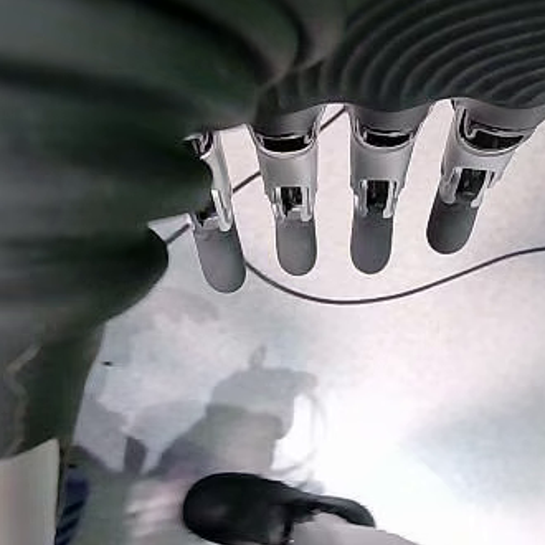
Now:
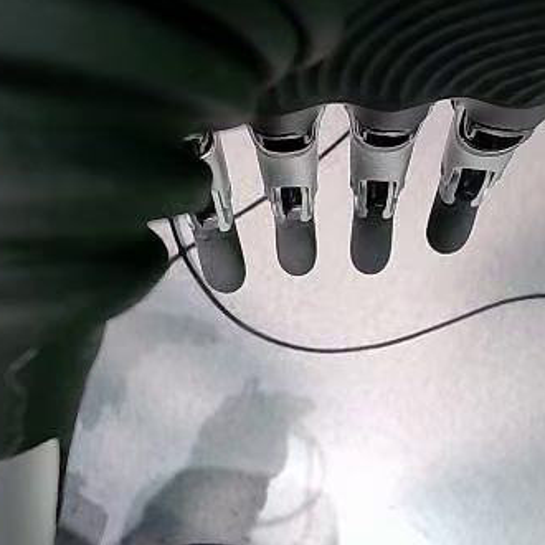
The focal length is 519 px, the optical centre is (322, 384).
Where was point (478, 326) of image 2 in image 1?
[487, 278]
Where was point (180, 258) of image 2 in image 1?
hidden
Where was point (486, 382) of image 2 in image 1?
[492, 330]
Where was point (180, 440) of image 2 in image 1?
[210, 382]
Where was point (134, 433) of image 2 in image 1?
[168, 376]
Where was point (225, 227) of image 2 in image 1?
on the gripper
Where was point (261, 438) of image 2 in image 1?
[283, 381]
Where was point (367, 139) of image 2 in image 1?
on the gripper
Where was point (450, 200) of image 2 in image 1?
on the gripper
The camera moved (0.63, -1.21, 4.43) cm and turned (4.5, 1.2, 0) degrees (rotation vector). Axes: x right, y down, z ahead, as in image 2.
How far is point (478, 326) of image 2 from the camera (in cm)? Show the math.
In image 1: (487, 278)
Lens distortion: small
Corrected for the turn = (487, 278) rotated by (-4.5, -1.2, 0) degrees = (473, 320)
Parallax in y = 320 - 326 = -6 px, too small to triangulate
Depth ≈ 54.0 cm
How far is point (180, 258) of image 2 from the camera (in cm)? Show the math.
In image 1: hidden, so can't triangulate
Depth ≈ 53.2 cm
